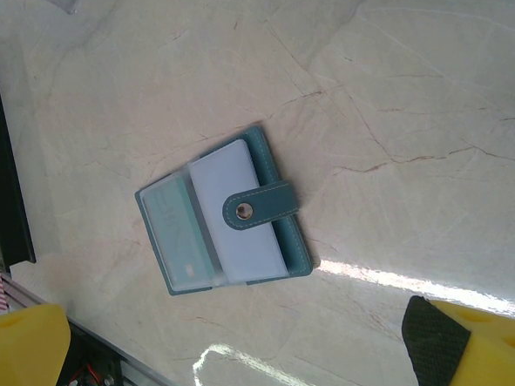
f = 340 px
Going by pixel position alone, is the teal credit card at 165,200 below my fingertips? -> No.
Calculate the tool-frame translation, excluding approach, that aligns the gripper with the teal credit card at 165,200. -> It's 5.9 cm to the left and 6.4 cm down.
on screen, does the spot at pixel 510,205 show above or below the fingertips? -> In the camera image, the spot at pixel 510,205 is above the fingertips.
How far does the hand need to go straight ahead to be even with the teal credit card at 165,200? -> Approx. 19.0 cm.
